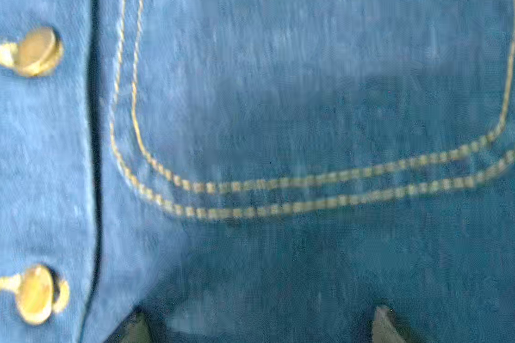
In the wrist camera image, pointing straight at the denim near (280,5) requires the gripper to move up.
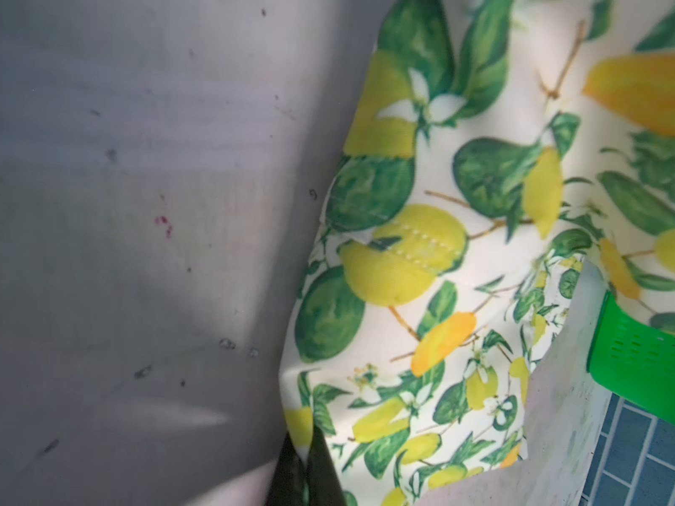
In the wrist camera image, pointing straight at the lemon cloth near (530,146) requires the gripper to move up.
